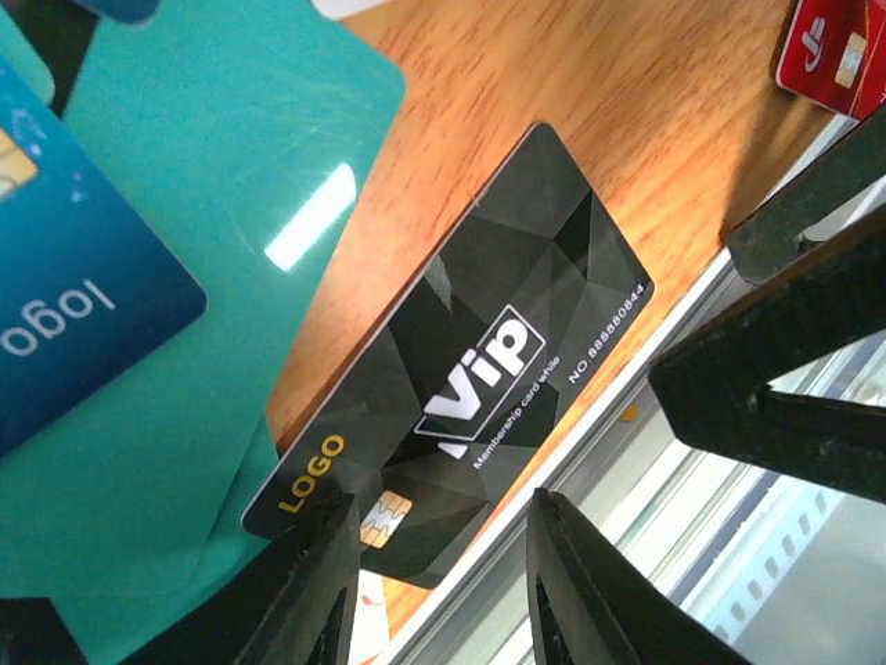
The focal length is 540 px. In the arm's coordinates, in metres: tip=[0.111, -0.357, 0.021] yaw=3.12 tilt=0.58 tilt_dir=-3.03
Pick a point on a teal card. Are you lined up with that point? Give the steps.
Teal card: pixel (236, 118)
Going straight down, the gripper lands at: (410, 485)
Offset right in the picture ≈ -0.025 m
Offset up in the picture ≈ 0.065 m
Picture right, in the arm's axes = (cos(yaw), sin(yaw)) = (cos(3.12), sin(3.12)) = (-1.000, 0.022)
Picture up, in the arm's axes = (-sin(yaw), cos(yaw)) = (-0.022, -1.000)
Move = offset right × picture right + offset up × picture up = -0.025 × (-1.000, 0.022) + 0.065 × (-0.022, -1.000) = (0.024, -0.066) m
Goal = tip + move = (0.111, -0.357) + (0.024, -0.066) = (0.135, -0.423) m
Distance to move = √(0.024² + (-0.066)²) = 0.070 m
Lined up (within 0.02 m)? 0.070 ≥ 0.02, so no
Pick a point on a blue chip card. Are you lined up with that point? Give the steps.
Blue chip card: pixel (97, 294)
Going straight down, the gripper lands at: (410, 485)
Offset right in the picture ≈ -0.044 m
Offset up in the picture ≈ 0.047 m
Picture right, in the arm's axes = (cos(yaw), sin(yaw)) = (cos(3.12), sin(3.12)) = (-1.000, 0.022)
Picture up, in the arm's axes = (-sin(yaw), cos(yaw)) = (-0.022, -1.000)
Move = offset right × picture right + offset up × picture up = -0.044 × (-1.000, 0.022) + 0.047 × (-0.022, -1.000) = (0.043, -0.048) m
Goal = tip + move = (0.111, -0.357) + (0.043, -0.048) = (0.154, -0.405) m
Distance to move = √(0.043² + (-0.048)²) = 0.064 m
Lined up (within 0.02 m)? 0.064 ≥ 0.02, so no
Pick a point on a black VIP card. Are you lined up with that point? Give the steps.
Black VIP card: pixel (450, 401)
Going straight down, the gripper lands at: (410, 485)
Offset right in the picture ≈ 0.009 m
Offset up in the picture ≈ 0.016 m
Picture right, in the arm's axes = (cos(yaw), sin(yaw)) = (cos(3.12), sin(3.12)) = (-1.000, 0.022)
Picture up, in the arm's axes = (-sin(yaw), cos(yaw)) = (-0.022, -1.000)
Move = offset right × picture right + offset up × picture up = 0.009 × (-1.000, 0.022) + 0.016 × (-0.022, -1.000) = (-0.009, -0.016) m
Goal = tip + move = (0.111, -0.357) + (-0.009, -0.016) = (0.102, -0.373) m
Distance to move = √((-0.009)² + (-0.016)²) = 0.018 m
Lined up (within 0.02 m)? 0.018 < 0.02, so yes
